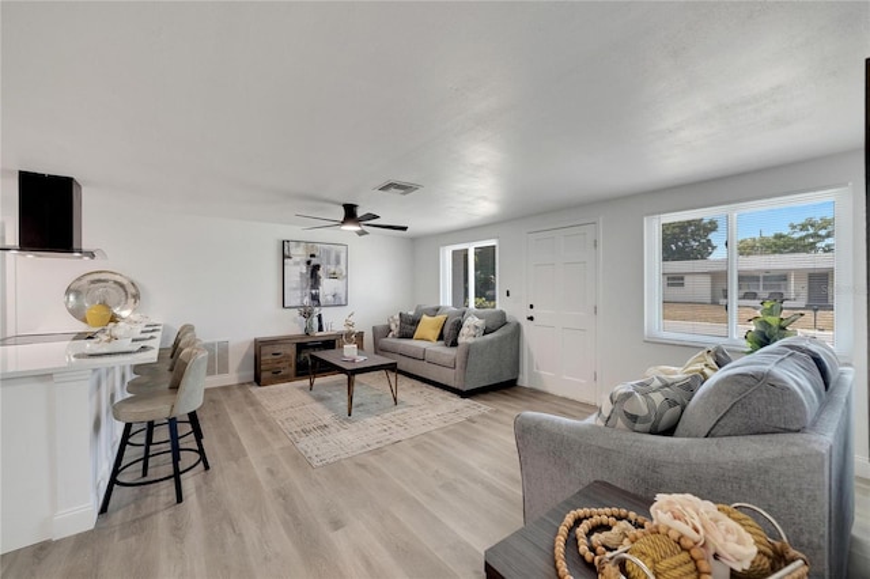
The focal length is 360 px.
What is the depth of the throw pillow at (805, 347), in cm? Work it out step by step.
Endpoints: (772, 344), (831, 386)
True size ~ 36.2 cm
Size in pixels = sqrt((831 - 772)**2 + (386 - 344)**2) = 72 px
Distance = focal length * true size / size in pixels = 360 * 36.2 / 72 = 181.0 cm
